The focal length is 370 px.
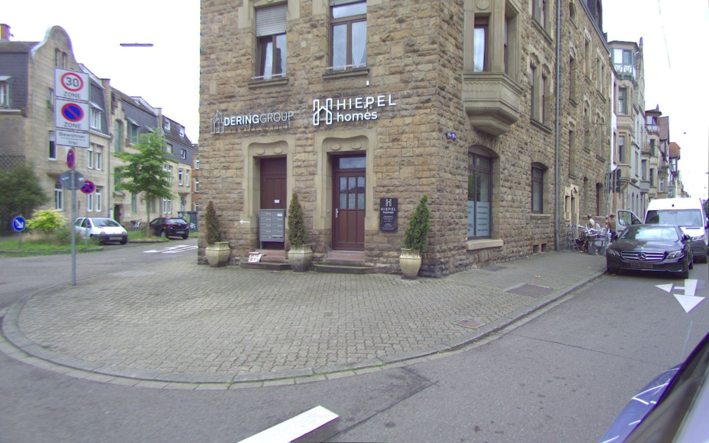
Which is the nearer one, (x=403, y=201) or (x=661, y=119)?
(x=403, y=201)

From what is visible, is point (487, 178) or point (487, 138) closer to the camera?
point (487, 138)

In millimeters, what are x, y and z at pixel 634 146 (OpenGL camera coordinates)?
(25709, 6126, -33109)

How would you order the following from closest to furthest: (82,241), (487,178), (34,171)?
(487,178)
(82,241)
(34,171)

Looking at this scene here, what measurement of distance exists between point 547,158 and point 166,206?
43.3 m

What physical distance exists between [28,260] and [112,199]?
25057 millimetres

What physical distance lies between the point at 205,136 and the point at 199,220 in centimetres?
240

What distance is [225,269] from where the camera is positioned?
9756mm

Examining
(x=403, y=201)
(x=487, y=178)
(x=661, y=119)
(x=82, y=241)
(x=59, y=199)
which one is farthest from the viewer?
(x=661, y=119)

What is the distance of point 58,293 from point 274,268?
4.48 m

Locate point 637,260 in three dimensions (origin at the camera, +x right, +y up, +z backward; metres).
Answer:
(7.97, -1.14, -10.17)

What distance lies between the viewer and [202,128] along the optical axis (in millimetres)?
10887

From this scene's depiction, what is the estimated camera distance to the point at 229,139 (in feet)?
34.6

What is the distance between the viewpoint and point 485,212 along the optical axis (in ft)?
37.3

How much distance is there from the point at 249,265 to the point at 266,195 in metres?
2.06

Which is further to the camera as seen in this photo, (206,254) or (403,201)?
(206,254)

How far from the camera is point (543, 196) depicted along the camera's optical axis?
15.4 meters

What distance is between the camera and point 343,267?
914 centimetres

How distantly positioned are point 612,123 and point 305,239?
26.2 m

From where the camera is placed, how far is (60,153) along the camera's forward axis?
27880 mm

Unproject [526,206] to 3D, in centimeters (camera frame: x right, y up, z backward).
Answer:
(624, 35, -1297)

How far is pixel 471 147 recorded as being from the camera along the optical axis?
34.9 feet

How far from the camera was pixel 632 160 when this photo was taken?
1125 inches
